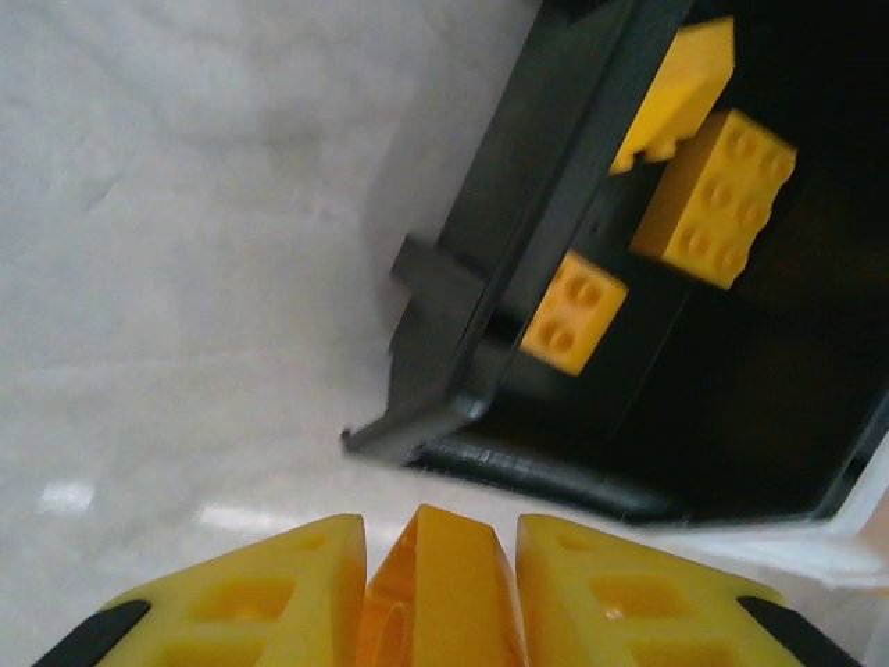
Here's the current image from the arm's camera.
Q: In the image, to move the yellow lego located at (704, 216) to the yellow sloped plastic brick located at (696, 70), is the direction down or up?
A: Up.
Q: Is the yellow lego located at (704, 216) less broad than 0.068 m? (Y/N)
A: Y.
